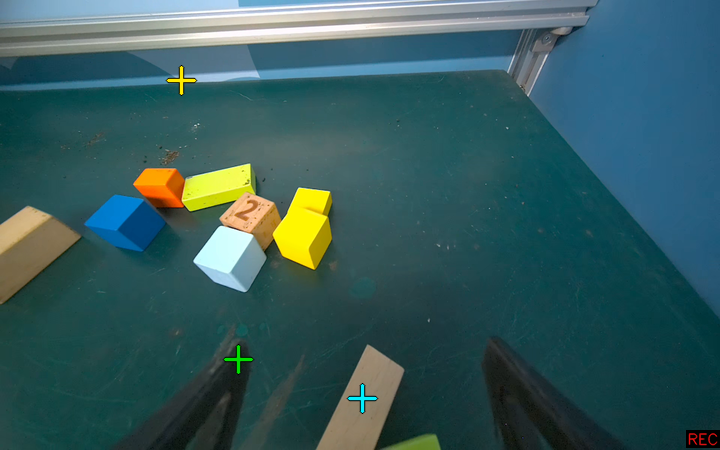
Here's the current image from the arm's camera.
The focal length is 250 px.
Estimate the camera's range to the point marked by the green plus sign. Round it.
Around 9 centimeters.
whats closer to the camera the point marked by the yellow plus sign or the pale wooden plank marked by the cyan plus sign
The pale wooden plank marked by the cyan plus sign, I think.
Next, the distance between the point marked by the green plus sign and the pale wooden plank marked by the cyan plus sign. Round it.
About 7 centimeters apart.
